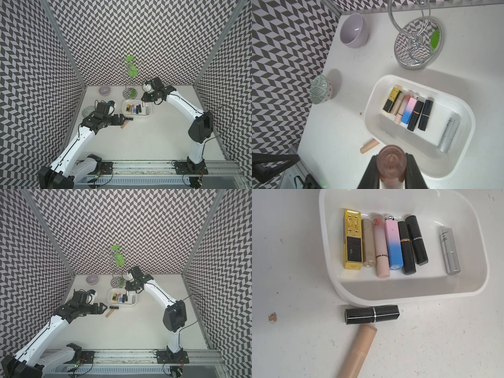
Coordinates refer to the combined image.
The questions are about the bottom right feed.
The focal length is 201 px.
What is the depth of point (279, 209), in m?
0.289
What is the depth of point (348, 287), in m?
0.303
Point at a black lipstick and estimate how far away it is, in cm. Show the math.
Position in the image: (372, 314)
Edge pixels: (345, 317), (399, 312)
Apparent span = √((399 − 345)² + (317 − 312)²) = 54 px
Physical span ≈ 7.9 cm
Depth = focal length × physical span ÷ apparent span = 201 × 7.9 ÷ 54 = 29.4 cm
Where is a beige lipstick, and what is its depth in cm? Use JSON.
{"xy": [356, 356], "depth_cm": 27.8}
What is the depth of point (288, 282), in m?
0.275
